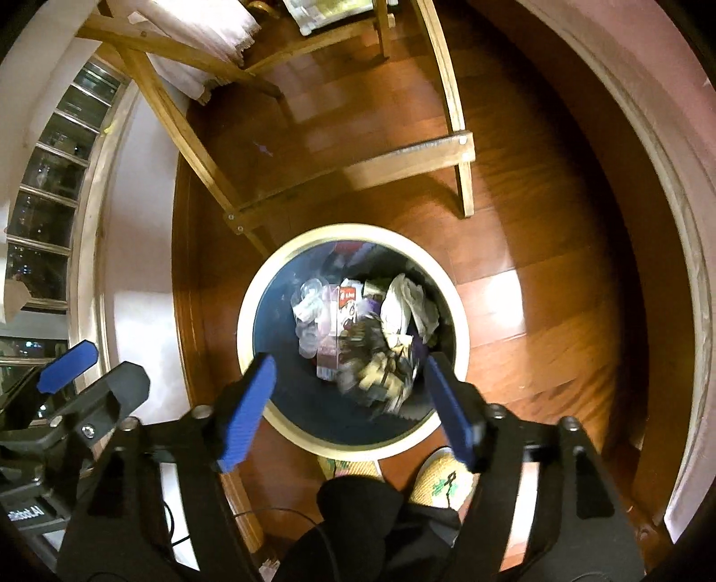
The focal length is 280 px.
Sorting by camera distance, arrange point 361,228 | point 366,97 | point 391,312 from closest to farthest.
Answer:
point 361,228
point 391,312
point 366,97

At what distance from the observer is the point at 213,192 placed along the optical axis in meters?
0.406

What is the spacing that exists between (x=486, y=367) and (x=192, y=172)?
908mm

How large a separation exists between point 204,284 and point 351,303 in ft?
1.488

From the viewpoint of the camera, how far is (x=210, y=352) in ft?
2.038

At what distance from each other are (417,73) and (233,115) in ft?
1.891

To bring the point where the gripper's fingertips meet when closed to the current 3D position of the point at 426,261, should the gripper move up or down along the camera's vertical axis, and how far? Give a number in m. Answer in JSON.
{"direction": "up", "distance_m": 0.056}

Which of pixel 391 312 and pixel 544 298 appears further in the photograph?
pixel 544 298

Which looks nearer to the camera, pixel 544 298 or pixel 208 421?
pixel 208 421

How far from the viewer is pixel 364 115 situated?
22.76 inches

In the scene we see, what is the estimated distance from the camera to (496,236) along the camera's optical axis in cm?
46.2

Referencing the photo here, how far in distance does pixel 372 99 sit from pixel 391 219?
13.23 inches

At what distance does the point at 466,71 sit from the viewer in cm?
51.1

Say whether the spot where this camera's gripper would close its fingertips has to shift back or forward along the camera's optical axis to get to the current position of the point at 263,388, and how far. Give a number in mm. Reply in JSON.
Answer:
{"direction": "back", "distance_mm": 24}

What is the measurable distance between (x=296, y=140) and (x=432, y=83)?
37.6cm

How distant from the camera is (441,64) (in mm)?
259

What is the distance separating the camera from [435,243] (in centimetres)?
49.6

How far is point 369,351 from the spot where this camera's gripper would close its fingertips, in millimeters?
242

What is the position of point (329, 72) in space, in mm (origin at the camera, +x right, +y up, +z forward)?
(-64, 603, 625)

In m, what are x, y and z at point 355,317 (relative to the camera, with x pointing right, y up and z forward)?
(0.006, -0.050, 0.397)

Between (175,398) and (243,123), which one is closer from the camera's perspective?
(175,398)

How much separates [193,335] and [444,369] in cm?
66.0

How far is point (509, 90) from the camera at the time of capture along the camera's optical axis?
47.3 centimetres

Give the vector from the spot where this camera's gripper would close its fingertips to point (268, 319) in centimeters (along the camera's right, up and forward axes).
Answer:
(-10.0, -0.7, 18.6)

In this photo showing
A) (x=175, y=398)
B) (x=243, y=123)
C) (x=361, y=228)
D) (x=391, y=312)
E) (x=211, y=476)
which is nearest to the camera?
(x=211, y=476)

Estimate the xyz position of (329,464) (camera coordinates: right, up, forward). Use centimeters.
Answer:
(-4.3, -34.6, 44.3)

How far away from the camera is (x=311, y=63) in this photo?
651 millimetres
